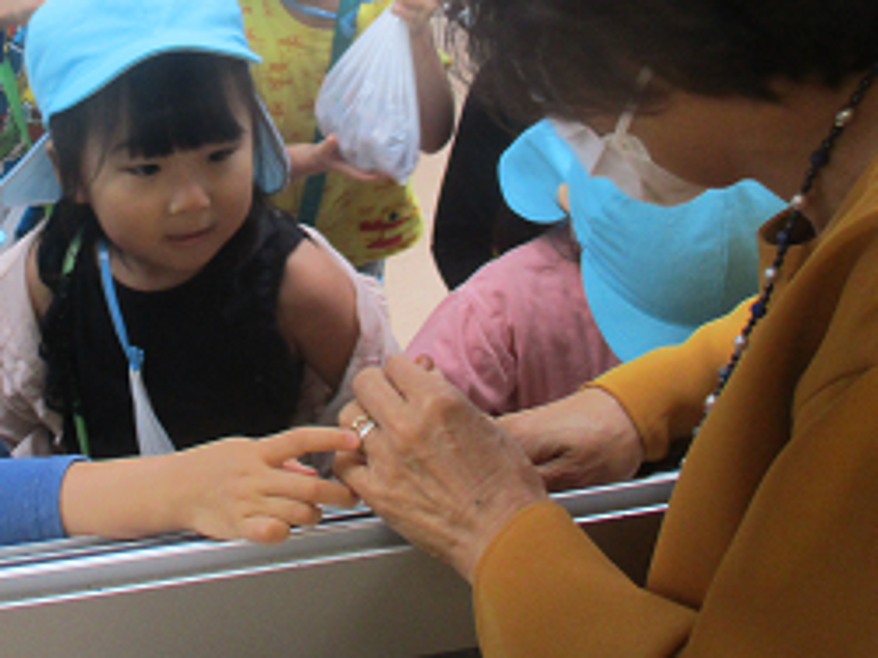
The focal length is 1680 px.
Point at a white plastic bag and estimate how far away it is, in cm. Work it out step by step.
Pixel: (376, 99)
Edges: (376, 19), (376, 169)
Size in the image = 169 − 19 = 150 px
Real size ≈ 13.7 cm
Depth = focal length × real size / size in the image = 1680 × 13.7 / 150 = 153.4 cm
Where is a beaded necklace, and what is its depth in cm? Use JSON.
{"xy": [802, 201], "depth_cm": 91.4}
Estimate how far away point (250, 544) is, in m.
1.014
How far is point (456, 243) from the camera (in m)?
1.597
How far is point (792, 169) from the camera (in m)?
0.919
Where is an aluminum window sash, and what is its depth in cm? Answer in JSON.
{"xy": [131, 624], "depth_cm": 99.8}
